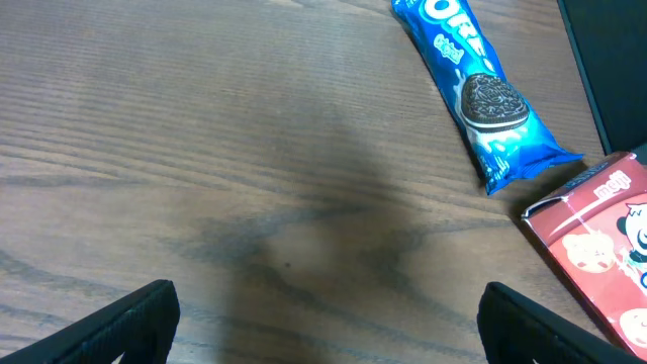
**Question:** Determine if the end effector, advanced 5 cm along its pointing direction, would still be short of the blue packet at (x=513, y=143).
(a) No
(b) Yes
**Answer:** b

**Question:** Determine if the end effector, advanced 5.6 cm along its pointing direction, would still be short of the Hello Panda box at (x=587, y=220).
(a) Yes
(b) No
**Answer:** a

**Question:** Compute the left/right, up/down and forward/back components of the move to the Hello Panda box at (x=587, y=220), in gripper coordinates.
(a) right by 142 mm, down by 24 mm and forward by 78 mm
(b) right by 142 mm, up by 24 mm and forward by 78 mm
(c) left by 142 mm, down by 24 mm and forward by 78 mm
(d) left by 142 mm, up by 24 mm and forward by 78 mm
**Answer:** a

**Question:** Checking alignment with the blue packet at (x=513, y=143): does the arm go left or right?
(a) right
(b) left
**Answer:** a

